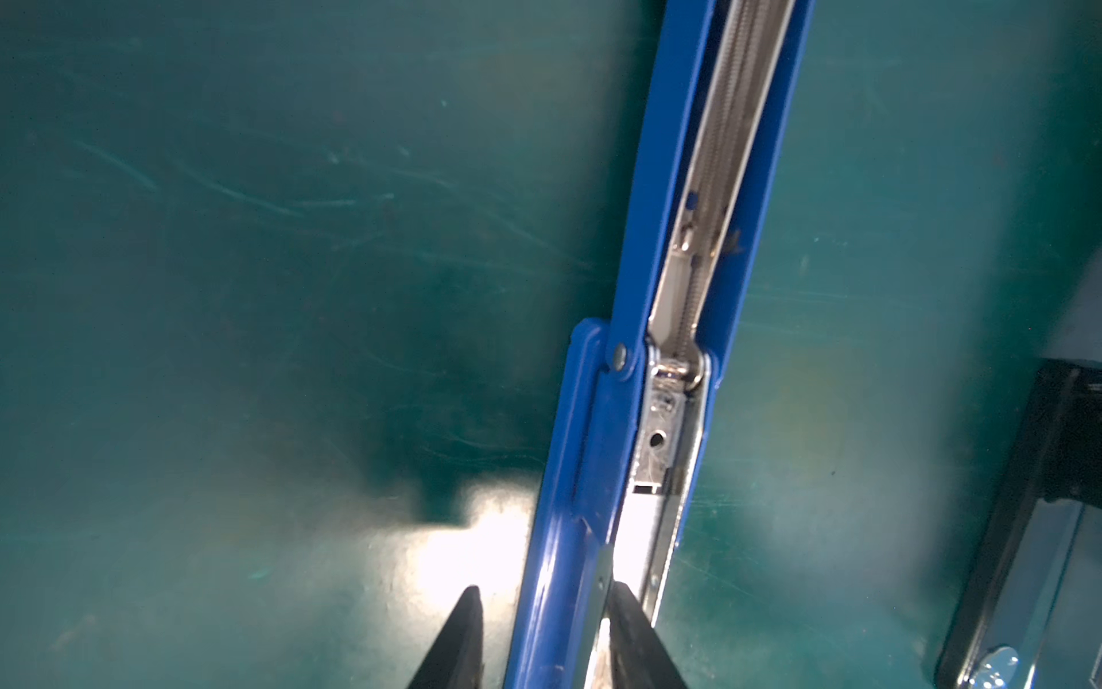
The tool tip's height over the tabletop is 1.0 inches.
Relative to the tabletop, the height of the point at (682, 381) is 1.1 inches.
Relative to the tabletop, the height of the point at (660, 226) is 1.0 inches.
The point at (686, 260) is 0.9 inches above the tabletop.
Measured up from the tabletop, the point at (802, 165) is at 0.0 inches.
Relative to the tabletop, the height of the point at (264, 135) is 0.0 inches.
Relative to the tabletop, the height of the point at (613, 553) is 1.1 inches.
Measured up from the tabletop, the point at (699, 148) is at 0.9 inches.
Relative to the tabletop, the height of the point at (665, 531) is 1.1 inches.
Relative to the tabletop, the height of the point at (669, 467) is 1.1 inches.
